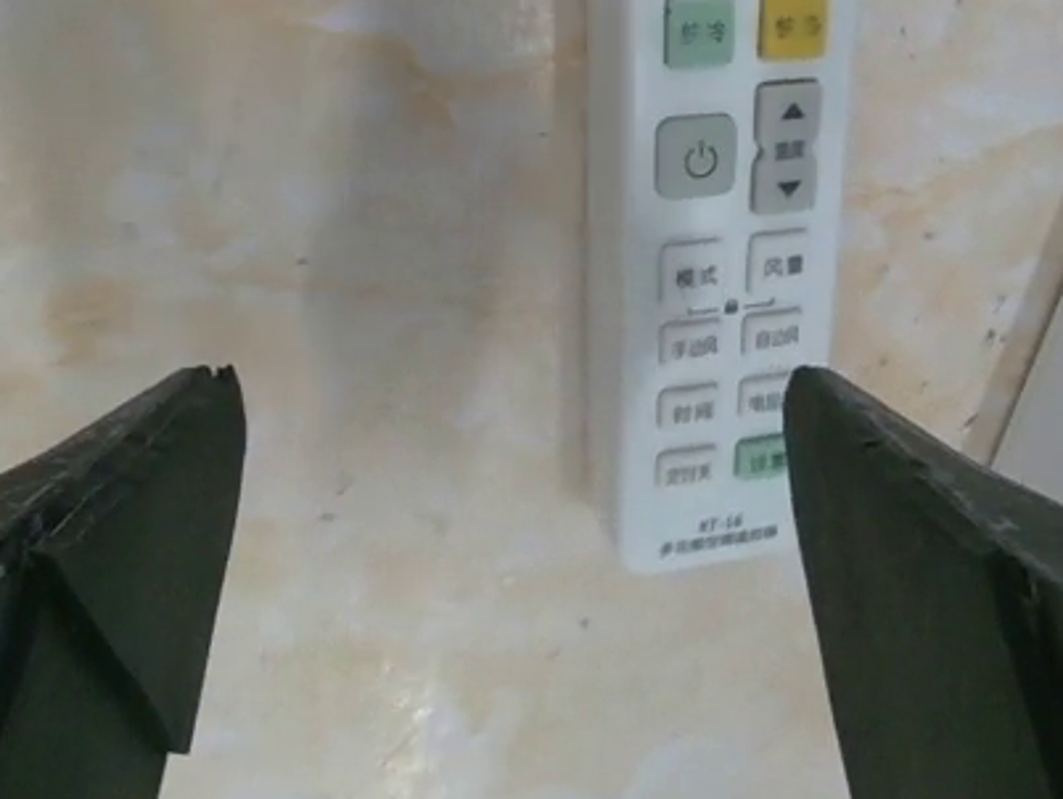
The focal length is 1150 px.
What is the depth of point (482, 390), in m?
0.191
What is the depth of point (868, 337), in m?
0.207
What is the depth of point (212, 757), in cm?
20.2
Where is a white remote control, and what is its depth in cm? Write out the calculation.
Location: (728, 64)
Endpoints: (590, 80), (847, 80)
Span in the image = 847 - 590 = 257 px
Real span ≈ 3.8 cm
Distance from the camera = focal length × real span / span in the image = 1150 × 3.8 / 257 = 17.0 cm
